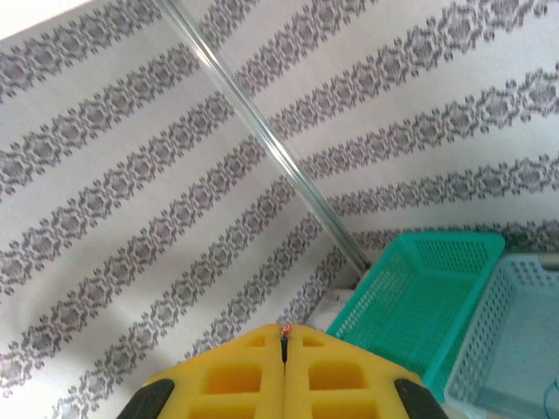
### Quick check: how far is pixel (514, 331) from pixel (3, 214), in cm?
about 92.1 cm

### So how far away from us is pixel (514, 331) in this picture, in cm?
about 58.7 cm

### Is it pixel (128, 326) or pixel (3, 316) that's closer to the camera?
pixel (3, 316)

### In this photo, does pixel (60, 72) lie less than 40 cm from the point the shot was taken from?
nope

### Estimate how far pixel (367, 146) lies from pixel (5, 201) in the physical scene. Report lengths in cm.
about 70.4 cm

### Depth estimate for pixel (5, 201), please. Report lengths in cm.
about 61.0 cm

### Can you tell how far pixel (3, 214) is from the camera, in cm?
about 60.6 cm

